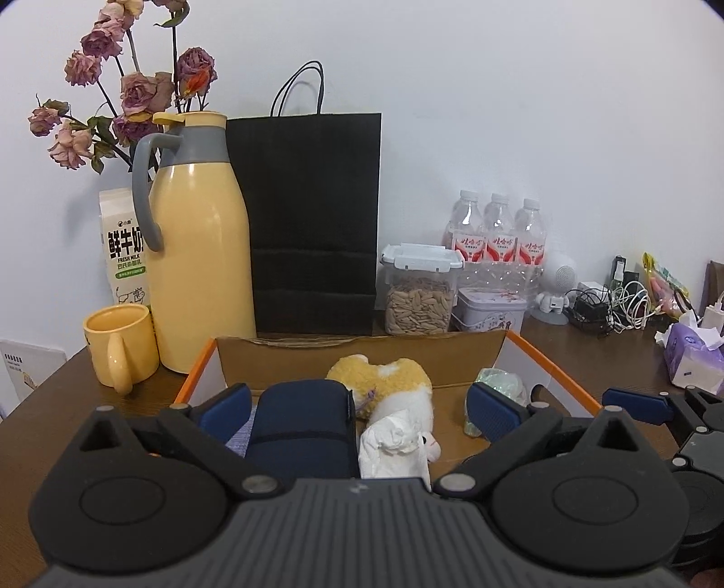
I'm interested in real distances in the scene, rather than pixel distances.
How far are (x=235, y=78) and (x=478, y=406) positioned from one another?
62.7 centimetres

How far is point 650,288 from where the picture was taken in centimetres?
56.3

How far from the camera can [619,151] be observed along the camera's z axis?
526 millimetres

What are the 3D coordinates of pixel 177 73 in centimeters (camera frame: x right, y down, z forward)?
(-23.9, -29.9, 31.7)

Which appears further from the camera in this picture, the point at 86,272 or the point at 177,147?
the point at 86,272

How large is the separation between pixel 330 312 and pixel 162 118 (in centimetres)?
35.2

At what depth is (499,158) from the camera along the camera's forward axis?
54.2 centimetres

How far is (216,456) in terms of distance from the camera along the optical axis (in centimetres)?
6.8

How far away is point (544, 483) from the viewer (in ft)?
0.176

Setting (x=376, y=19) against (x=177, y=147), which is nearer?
(x=177, y=147)

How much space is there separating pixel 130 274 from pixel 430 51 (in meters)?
0.621

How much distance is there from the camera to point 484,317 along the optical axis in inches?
19.48

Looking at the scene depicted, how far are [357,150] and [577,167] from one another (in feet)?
1.528

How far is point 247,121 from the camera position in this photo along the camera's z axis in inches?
16.74

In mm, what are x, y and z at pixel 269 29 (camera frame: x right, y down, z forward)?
(-165, -494, 447)

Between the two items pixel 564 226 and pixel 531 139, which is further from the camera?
pixel 564 226

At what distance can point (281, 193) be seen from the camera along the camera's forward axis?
45.7 cm
